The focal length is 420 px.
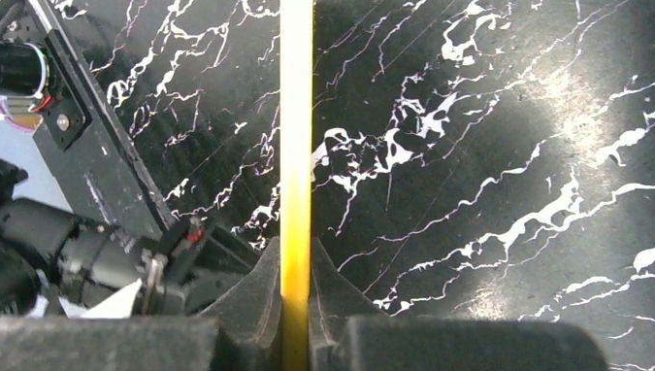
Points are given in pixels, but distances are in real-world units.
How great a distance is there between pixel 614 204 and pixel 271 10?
294 millimetres

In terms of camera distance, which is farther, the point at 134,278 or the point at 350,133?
the point at 350,133

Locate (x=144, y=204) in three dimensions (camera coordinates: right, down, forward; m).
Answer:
(-0.208, 0.021, 0.462)

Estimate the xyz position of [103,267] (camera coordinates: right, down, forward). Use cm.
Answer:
(-14.3, 5.2, 25.7)

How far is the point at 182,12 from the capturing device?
15.71 inches

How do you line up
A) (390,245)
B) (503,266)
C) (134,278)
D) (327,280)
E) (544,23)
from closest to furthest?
1. (327,280)
2. (134,278)
3. (544,23)
4. (503,266)
5. (390,245)

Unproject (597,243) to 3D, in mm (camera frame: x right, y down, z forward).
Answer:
(176, 38, 284)

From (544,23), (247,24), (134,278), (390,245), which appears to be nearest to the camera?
(134,278)

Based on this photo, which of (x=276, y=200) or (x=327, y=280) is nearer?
(x=327, y=280)

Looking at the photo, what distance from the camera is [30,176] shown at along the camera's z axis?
546 mm

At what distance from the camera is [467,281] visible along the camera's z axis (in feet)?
1.058

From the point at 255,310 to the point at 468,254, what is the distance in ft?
0.878

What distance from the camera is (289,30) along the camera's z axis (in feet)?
0.259

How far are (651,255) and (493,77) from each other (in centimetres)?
14.9

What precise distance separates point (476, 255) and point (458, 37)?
0.157 metres

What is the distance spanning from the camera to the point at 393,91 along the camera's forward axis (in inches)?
12.81

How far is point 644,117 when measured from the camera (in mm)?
264

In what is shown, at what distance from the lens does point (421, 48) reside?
31.2 centimetres

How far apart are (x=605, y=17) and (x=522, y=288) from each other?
183 millimetres

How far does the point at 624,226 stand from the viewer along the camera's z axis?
277mm

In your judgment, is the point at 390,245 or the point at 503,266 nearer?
the point at 503,266

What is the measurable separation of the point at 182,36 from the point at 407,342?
428 mm

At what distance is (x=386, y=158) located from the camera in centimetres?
33.5
